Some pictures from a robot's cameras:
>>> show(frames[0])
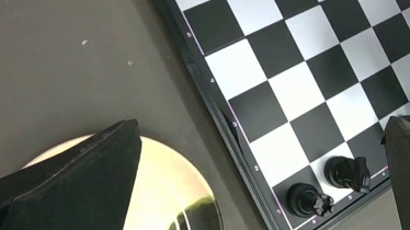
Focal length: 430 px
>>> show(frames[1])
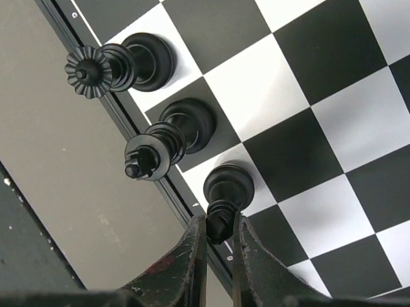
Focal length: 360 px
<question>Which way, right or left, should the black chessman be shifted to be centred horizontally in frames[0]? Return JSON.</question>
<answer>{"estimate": "left"}</answer>
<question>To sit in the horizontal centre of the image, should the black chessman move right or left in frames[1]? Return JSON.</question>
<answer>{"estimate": "right"}</answer>
